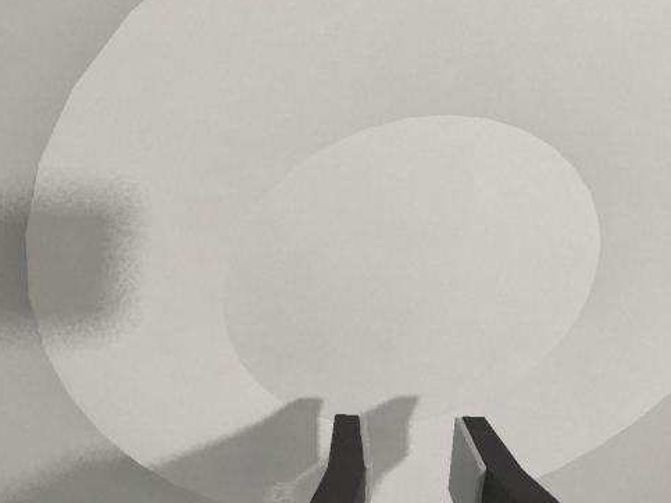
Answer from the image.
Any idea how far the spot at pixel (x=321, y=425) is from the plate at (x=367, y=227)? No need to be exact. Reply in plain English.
distance from the spot at pixel (x=321, y=425) to the plate at (x=367, y=227) is roughly 8 cm
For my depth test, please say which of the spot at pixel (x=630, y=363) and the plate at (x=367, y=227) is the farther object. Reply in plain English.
Depth comparison of the spot at pixel (x=630, y=363) and the plate at (x=367, y=227): the farther is the spot at pixel (x=630, y=363).
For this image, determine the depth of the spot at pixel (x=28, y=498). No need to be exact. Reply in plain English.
The camera is separated from the spot at pixel (x=28, y=498) by 16 cm.
